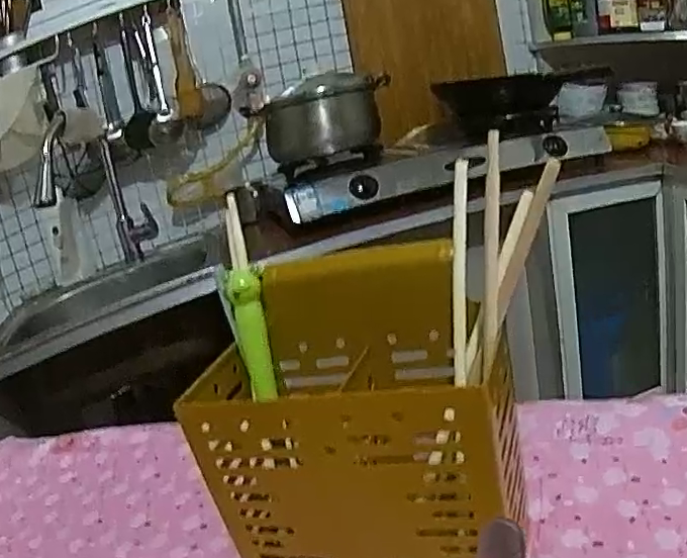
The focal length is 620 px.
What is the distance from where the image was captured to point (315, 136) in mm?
1260

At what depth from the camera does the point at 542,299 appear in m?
1.298

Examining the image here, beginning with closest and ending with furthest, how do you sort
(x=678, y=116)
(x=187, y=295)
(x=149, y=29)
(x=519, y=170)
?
1. (x=187, y=295)
2. (x=519, y=170)
3. (x=149, y=29)
4. (x=678, y=116)

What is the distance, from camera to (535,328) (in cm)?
134.4

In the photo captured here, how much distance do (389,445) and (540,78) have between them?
4.128ft

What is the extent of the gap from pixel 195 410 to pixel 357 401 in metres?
0.083

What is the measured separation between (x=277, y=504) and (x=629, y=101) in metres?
1.738

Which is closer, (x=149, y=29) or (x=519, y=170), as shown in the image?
(x=519, y=170)

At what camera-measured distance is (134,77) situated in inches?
56.44

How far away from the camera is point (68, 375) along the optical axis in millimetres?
1106

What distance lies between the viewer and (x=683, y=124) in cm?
145.0

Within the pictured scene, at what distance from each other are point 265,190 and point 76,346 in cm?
55.4

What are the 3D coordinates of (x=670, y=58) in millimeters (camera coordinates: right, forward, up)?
(940, 1661, 741)

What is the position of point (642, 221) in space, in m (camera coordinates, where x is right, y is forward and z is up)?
(0.648, 1.272, 0.150)

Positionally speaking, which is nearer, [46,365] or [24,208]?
[46,365]

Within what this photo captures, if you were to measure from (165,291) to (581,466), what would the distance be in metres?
0.851

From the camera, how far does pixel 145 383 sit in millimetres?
1173

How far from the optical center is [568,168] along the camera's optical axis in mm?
1284

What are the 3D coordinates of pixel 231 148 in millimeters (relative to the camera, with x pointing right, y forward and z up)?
(-297, 1586, 345)

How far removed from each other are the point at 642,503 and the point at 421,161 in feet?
3.154

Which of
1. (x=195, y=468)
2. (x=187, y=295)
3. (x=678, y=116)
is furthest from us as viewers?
(x=678, y=116)

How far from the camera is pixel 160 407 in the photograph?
124.0 cm

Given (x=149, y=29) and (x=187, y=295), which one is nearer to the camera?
(x=187, y=295)
